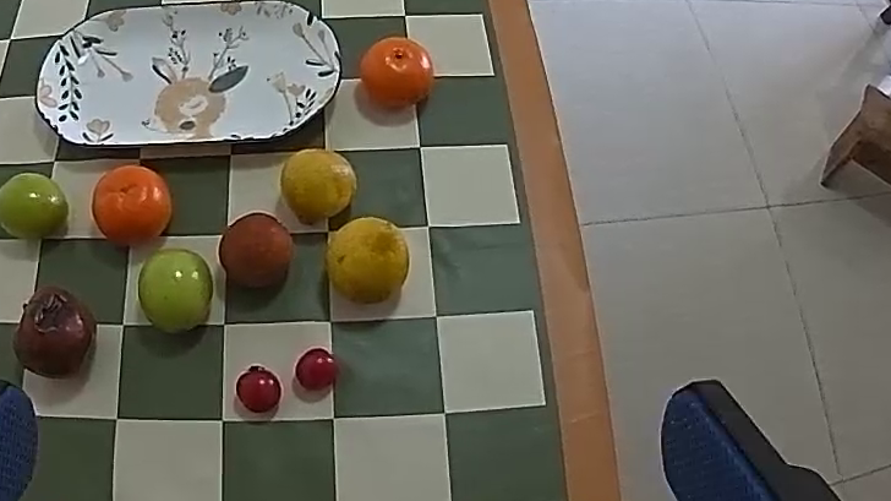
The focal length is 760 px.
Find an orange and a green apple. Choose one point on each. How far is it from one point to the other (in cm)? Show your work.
Orange: at (132, 196), depth ≈ 55.3 cm
Green apple: at (173, 286), depth ≈ 52.1 cm
Gap across the image ≈ 7.3 cm
Depth gap = 55.3 - 52.1 = 3.2 cm
Total distance = √(gap across the image² + depth gap²) = √(7.3² + 3.2²) = 8.0 cm
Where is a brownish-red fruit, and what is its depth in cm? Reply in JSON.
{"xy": [255, 252], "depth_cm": 53.4}
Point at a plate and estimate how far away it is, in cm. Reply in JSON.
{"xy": [193, 70], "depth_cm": 66.3}
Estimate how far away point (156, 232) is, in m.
0.567
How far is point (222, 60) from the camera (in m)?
0.668
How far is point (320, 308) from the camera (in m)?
0.556
